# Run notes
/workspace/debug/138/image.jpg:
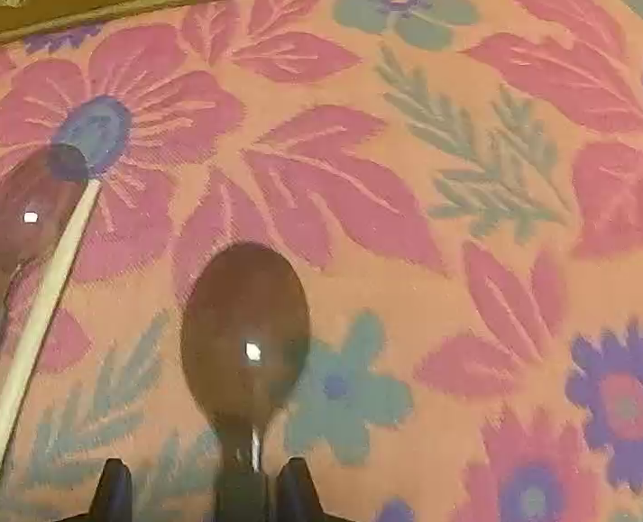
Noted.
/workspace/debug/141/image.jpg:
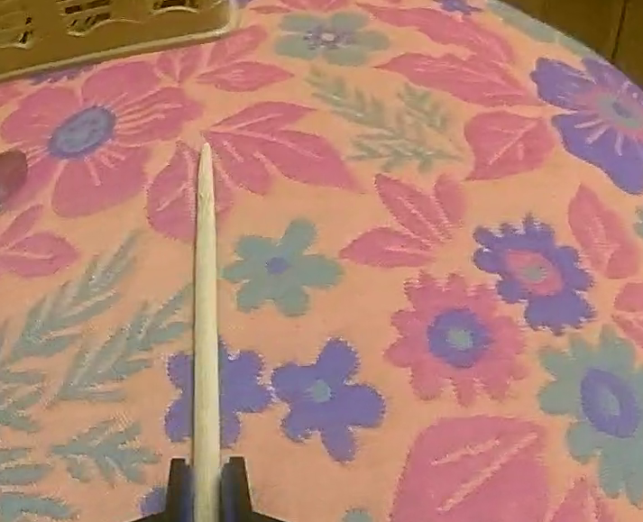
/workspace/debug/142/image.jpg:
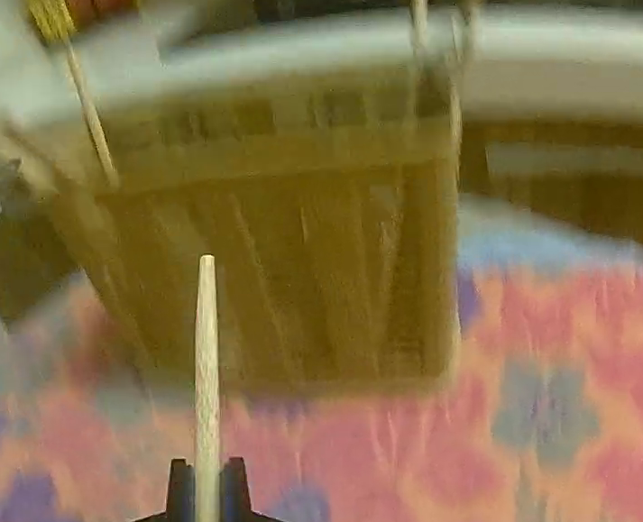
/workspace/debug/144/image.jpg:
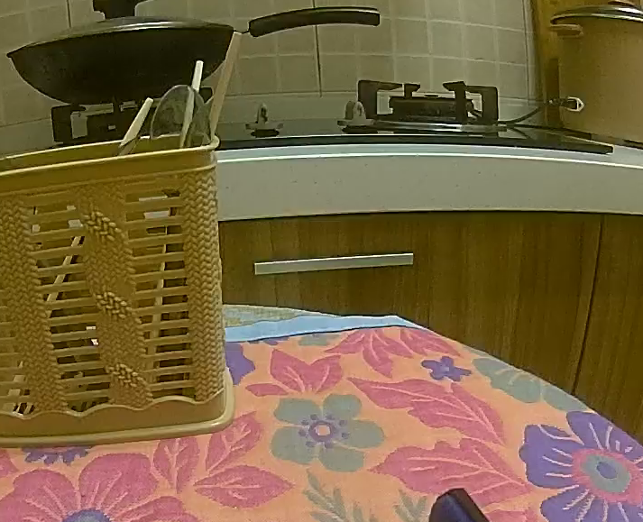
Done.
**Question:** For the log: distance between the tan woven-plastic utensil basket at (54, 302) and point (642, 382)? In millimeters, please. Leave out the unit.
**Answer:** 687

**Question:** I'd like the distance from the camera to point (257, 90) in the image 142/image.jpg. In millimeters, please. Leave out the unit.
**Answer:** 258

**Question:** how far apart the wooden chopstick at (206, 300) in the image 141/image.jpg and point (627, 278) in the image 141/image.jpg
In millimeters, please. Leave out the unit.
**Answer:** 140

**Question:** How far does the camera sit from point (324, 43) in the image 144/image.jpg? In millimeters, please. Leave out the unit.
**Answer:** 996

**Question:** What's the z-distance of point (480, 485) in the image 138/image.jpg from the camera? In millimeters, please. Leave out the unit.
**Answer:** 123

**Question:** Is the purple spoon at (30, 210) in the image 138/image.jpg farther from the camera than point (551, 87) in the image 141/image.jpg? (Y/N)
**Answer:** N

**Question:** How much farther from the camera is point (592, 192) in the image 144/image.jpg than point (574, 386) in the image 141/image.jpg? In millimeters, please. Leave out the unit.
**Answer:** 370

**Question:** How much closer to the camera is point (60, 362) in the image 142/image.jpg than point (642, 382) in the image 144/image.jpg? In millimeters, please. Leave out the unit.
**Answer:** 288

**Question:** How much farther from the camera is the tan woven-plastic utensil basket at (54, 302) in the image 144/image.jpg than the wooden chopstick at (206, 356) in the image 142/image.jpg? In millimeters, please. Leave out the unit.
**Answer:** 90

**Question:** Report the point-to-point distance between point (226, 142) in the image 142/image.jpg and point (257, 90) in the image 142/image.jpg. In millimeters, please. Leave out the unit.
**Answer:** 33

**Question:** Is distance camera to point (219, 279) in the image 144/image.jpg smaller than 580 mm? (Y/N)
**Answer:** Y

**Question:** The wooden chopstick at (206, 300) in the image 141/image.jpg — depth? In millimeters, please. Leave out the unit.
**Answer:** 156

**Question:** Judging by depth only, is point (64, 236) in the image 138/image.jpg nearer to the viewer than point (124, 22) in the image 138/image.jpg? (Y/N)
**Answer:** Y

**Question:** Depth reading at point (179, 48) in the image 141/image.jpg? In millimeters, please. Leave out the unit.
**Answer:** 271

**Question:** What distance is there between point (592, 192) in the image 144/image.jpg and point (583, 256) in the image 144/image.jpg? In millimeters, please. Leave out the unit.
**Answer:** 73

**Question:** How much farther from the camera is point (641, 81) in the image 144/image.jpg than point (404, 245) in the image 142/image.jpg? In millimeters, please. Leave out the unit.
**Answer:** 558

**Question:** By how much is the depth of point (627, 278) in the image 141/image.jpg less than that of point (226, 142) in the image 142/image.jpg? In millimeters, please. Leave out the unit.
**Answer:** 104

